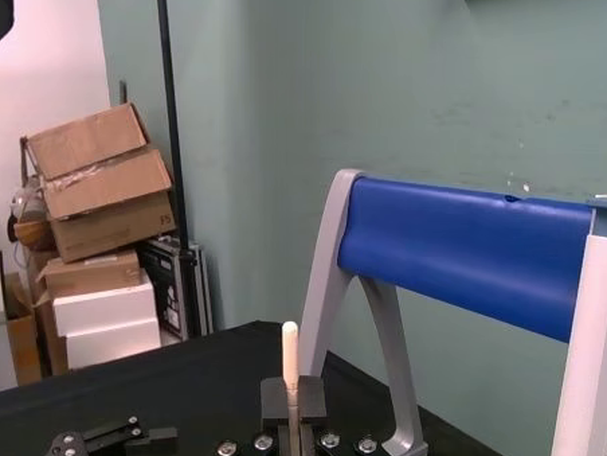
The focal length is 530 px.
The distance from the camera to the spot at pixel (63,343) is 168 cm.
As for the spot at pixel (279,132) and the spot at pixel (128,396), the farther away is the spot at pixel (279,132).
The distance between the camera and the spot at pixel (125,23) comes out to 214 cm.
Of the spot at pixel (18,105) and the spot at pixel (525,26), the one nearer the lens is the spot at pixel (525,26).
